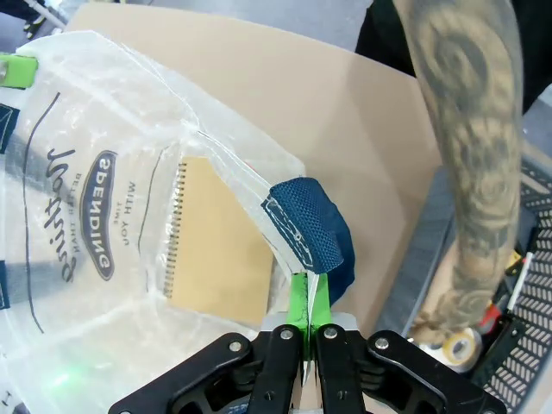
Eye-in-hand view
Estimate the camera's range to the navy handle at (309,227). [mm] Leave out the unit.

129

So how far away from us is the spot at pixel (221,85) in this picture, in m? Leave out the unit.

0.391

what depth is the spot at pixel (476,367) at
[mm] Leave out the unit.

285

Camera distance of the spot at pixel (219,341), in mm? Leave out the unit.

94

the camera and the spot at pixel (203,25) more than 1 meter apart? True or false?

false

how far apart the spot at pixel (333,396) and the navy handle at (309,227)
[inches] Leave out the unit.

2.8

